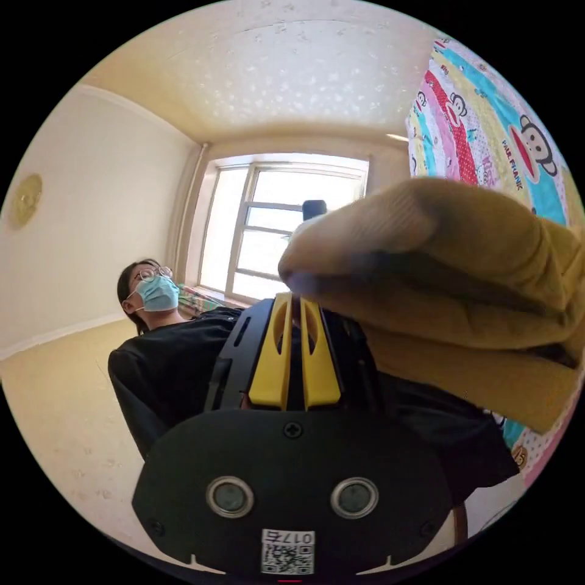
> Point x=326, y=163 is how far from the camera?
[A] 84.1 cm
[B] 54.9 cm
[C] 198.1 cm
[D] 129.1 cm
[D] 129.1 cm
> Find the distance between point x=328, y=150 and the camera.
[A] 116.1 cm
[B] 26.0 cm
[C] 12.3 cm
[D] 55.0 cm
[A] 116.1 cm
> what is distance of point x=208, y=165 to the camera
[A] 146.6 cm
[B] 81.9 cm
[A] 146.6 cm
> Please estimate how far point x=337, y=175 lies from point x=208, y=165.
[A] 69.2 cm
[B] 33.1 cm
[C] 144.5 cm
[C] 144.5 cm
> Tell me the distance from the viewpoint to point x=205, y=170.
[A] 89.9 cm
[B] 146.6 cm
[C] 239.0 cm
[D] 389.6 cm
[B] 146.6 cm
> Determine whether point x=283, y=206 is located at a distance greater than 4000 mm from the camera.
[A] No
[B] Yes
[A] No
